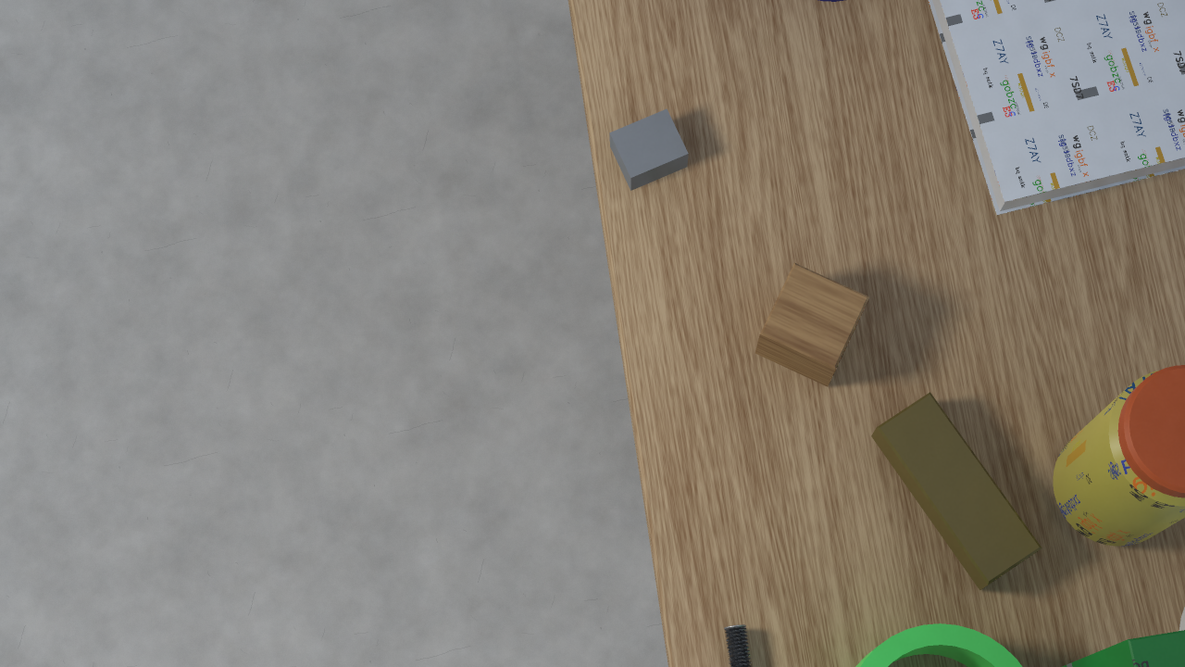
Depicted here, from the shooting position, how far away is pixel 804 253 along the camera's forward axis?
1.073m

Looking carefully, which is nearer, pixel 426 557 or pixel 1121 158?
pixel 1121 158

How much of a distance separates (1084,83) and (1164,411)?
0.245m

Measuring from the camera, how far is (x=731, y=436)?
3.437ft

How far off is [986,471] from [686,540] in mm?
160

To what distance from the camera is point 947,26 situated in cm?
108.9

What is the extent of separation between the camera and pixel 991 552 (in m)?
1.004

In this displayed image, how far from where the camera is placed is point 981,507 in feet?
3.313

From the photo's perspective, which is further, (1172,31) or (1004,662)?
(1172,31)

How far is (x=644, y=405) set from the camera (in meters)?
1.053

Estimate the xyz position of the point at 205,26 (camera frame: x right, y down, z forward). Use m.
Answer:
(-0.408, -0.324, 2.073)

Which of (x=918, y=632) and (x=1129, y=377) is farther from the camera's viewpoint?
(x=1129, y=377)

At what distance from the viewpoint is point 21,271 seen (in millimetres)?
2008

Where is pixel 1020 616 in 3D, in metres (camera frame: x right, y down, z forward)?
(0.222, 0.147, 1.021)

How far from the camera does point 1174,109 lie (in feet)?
3.494

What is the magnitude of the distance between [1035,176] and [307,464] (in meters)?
1.058

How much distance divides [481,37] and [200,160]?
32.0cm
